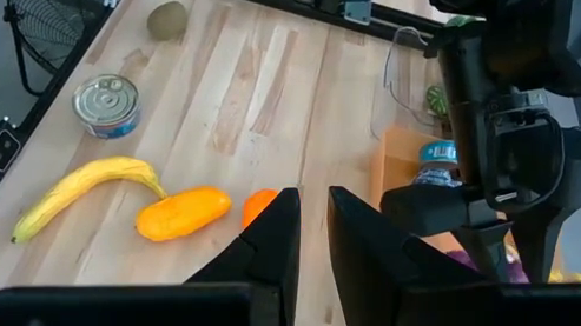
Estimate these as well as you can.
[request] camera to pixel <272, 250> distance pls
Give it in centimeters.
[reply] approx. 7.0 cm
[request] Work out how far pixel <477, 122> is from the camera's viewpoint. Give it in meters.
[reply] approx. 0.274 m
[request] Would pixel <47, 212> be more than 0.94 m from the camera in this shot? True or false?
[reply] false
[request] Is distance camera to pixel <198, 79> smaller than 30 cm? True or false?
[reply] false
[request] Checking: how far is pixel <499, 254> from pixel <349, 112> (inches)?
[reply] approx. 15.1 in
